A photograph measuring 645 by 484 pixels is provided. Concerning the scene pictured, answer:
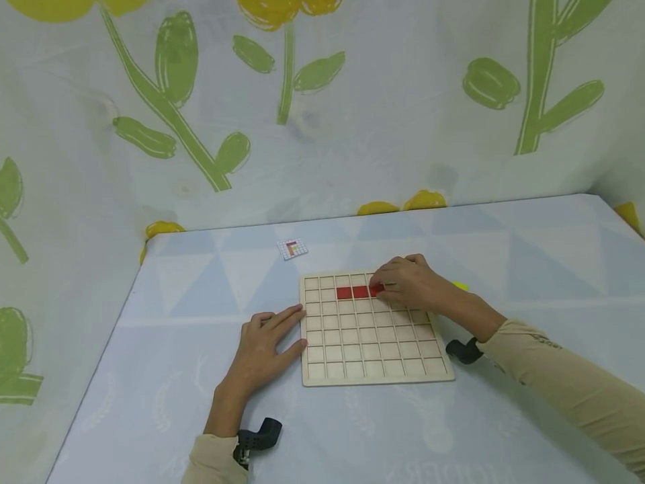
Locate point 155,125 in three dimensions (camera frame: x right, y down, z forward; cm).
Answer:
(-30.1, -23.4, 53.9)

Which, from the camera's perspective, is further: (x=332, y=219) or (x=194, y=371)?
(x=332, y=219)

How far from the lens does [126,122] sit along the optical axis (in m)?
0.531

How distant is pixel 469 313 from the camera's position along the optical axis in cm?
44.7

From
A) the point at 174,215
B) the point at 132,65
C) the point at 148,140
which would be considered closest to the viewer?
the point at 132,65

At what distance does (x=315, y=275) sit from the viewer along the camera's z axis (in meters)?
0.616

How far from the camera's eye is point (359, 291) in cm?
58.8

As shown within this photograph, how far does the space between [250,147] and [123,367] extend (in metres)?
0.500

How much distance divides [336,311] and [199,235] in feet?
1.295

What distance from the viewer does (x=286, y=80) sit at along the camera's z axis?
0.510m

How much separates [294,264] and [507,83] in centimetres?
49.7

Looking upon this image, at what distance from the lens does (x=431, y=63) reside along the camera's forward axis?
0.501 m

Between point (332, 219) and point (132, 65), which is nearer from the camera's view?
point (132, 65)

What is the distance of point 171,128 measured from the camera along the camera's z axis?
0.548 metres

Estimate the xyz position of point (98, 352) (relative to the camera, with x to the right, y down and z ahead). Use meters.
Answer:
(-0.406, 0.223, 0.530)

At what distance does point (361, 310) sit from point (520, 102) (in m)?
0.473

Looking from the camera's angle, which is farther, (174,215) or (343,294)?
(174,215)

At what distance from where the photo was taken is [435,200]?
72.1 cm

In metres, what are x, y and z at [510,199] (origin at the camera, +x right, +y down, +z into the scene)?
(0.398, -0.101, 0.722)

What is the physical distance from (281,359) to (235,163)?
41.5 centimetres

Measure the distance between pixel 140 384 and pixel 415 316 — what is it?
0.475 m

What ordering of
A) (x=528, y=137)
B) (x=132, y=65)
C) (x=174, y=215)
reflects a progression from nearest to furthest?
1. (x=132, y=65)
2. (x=528, y=137)
3. (x=174, y=215)

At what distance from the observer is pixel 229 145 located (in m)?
0.588
